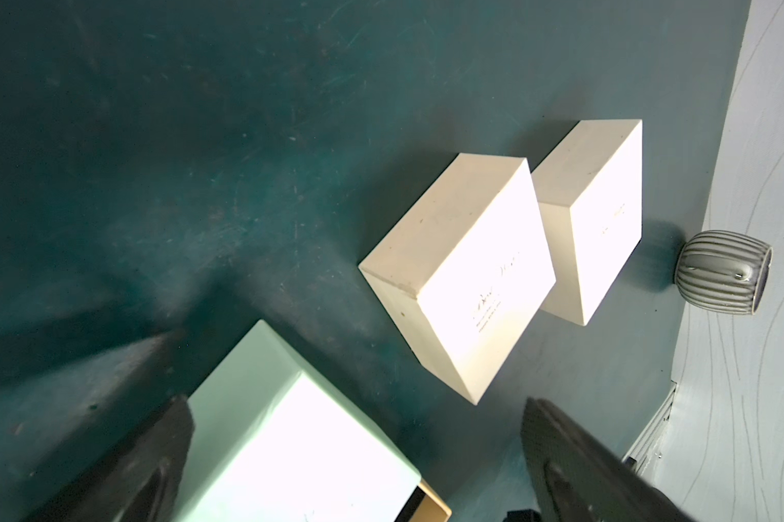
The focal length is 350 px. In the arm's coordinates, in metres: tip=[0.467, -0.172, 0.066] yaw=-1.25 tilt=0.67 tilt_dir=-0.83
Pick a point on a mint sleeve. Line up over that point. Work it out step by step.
Mint sleeve: at (297, 432)
Going straight down, the gripper lands at: (330, 388)
Gap right in the picture ≈ -0.012 m
Gap up in the picture ≈ -0.009 m
Picture right, in the arm's axes = (cos(yaw), sin(yaw)) = (cos(-1.25), sin(-1.25)) = (0.315, -0.949)
Picture up, in the arm's axes = (-sin(yaw), cos(yaw)) = (0.949, 0.315)
Move = gap right * picture right + gap up * picture up = -0.012 * (0.315, -0.949) + (-0.009) * (0.949, 0.315) = (-0.012, 0.009) m
Goal = tip + move = (0.467, -0.172) + (-0.012, 0.009) = (0.455, -0.163) m
Length of the move = sqrt((-0.012)^2 + 0.009^2) = 0.015 m
Lined up before moving (within 0.02 m)? 0.015 < 0.02, so yes
